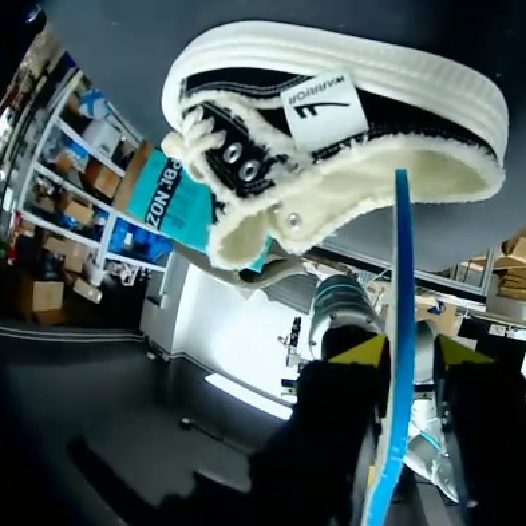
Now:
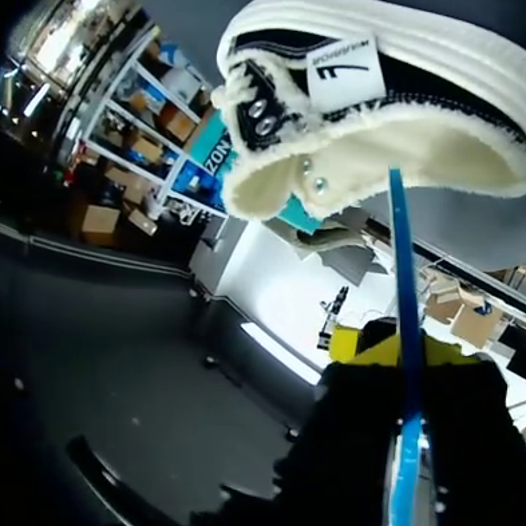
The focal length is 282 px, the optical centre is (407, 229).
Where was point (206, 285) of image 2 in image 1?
[162, 345]
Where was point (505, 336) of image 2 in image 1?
[463, 329]
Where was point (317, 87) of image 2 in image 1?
[299, 126]
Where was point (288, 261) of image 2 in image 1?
[234, 304]
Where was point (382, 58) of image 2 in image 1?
[359, 93]
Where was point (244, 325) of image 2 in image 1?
[208, 378]
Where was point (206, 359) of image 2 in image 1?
[182, 421]
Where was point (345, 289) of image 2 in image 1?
[298, 320]
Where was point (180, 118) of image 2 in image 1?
[105, 174]
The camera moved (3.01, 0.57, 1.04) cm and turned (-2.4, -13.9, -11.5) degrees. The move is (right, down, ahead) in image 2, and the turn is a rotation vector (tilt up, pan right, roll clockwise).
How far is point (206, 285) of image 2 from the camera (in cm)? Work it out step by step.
Match in image 1: (162, 345)
Lens distortion: too large to triangulate
Estimated depth: about 361.4 cm
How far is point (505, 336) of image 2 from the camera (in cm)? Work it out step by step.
Match in image 1: (463, 329)
Lens distortion: too large to triangulate
Estimated depth: about 276.6 cm
